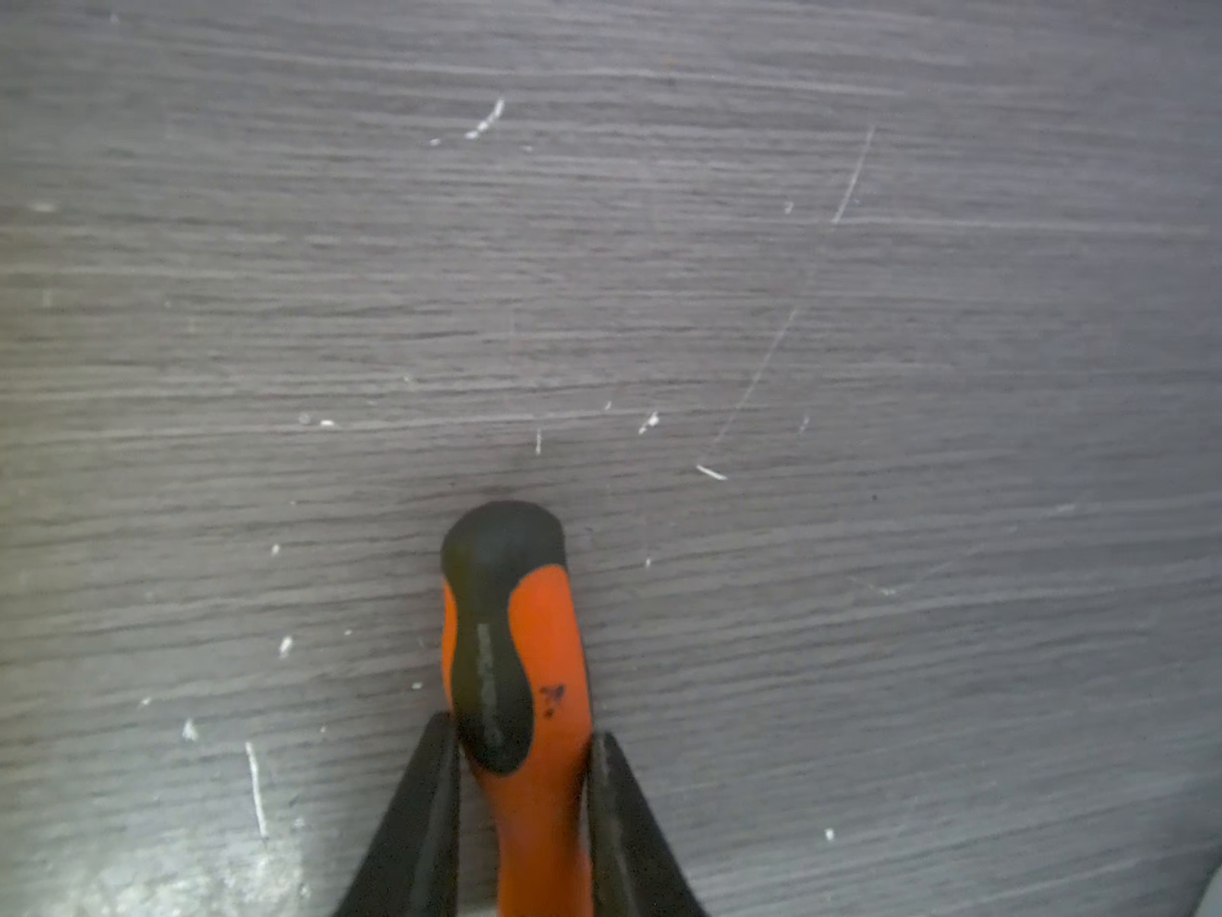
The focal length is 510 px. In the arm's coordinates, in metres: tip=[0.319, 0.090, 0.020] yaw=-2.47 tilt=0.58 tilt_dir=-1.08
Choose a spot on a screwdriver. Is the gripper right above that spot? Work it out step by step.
Screwdriver: pixel (522, 651)
Where the gripper would land: (546, 750)
Gap right in the picture ≈ -0.006 m
Gap up in the picture ≈ 0.021 m
Picture right, in the arm's axes = (cos(yaw), sin(yaw)) = (cos(-2.47), sin(-2.47)) = (-0.783, -0.622)
Picture up, in the arm's axes = (-sin(yaw), cos(yaw)) = (0.622, -0.783)
Move = gap right × picture right + gap up × picture up = -0.006 × (-0.783, -0.622) + 0.021 × (0.622, -0.783) = (0.018, -0.013) m
Goal = tip + move = (0.319, 0.090) + (0.018, -0.013) = (0.337, 0.077) m
Length of the move = √(0.018² + (-0.013)²) = 0.022 m
Lined up (within 0.02 m)? 0.022 ≥ 0.02, so no
